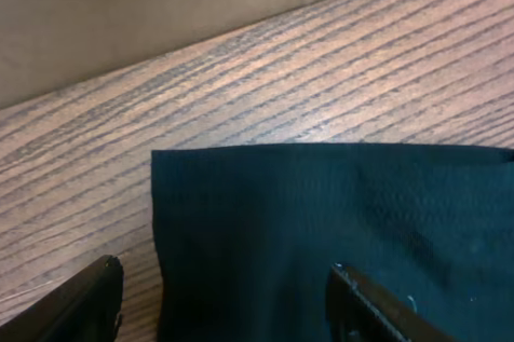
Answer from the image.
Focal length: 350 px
(1) What left-right shift would put the TCP in line with the black fabric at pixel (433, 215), in cm? Leave out the unit. Count right as positive.
Solution: 8.1
(2) What's the approach distance from the fingertips to the black fabric, in cm? Leave out the unit.
Solution: 4.0
